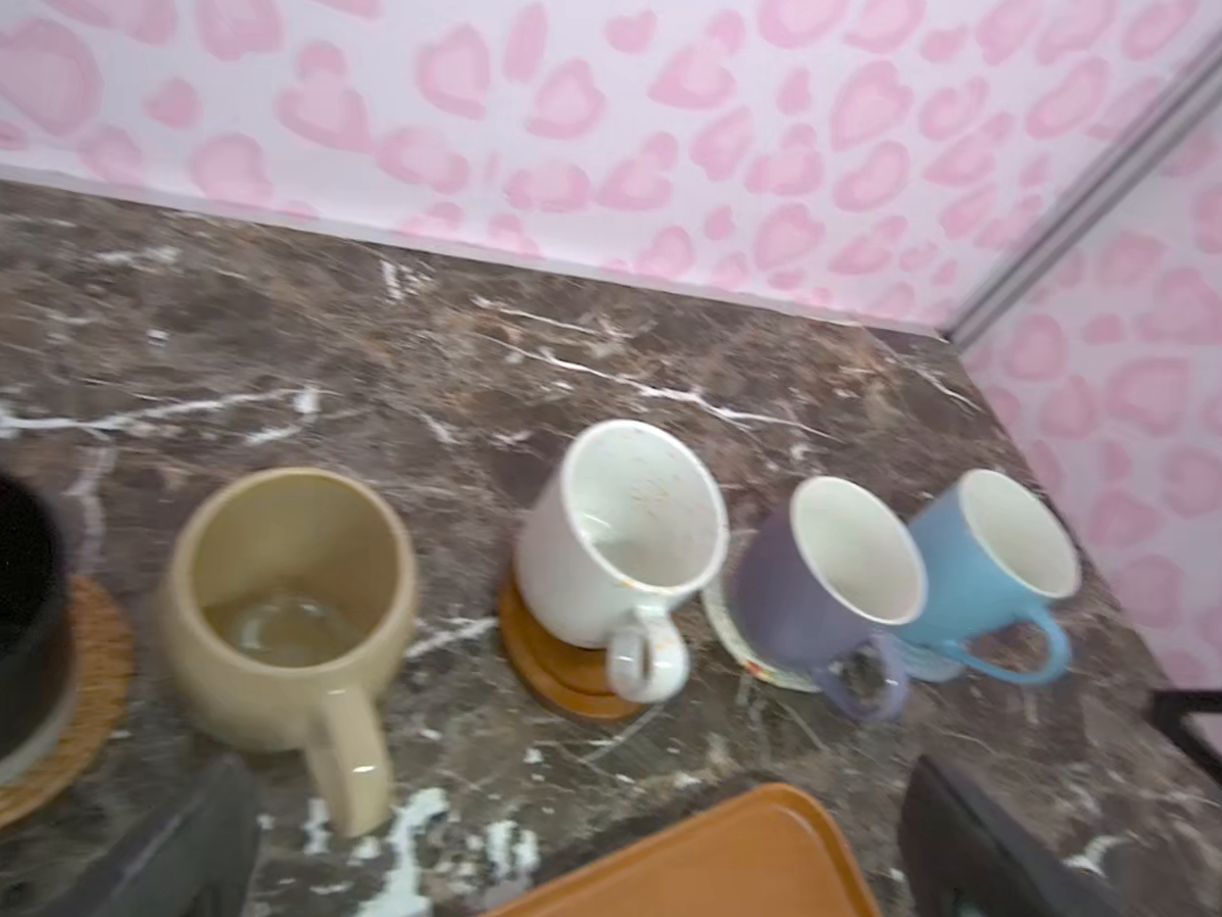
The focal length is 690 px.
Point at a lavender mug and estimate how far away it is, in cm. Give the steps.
Position in the image: (867, 558)
Opposite edges: (796, 671), (897, 517)
Size in the image = √((897 - 796)² + (671 - 517)²) = 184 px
Actual size ≈ 10.7 cm
Distance from the camera = focal length × actual size / size in the image = 690 × 10.7 / 184 = 40.1 cm
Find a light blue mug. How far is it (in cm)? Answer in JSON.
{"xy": [1017, 578], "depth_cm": 40.0}
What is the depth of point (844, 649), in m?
0.390
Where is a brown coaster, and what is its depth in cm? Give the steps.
Position in the image: (560, 672)
Opposite edges: (499, 616), (625, 719)
Size in the image = √((625 - 499)² + (719 - 616)²) = 163 px
Actual size ≈ 8.5 cm
Distance from the camera = focal length × actual size / size in the image = 690 × 8.5 / 163 = 36.0 cm
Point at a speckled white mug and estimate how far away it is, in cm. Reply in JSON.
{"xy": [581, 578], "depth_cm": 32.6}
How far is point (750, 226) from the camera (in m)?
0.661
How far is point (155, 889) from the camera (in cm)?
7.2
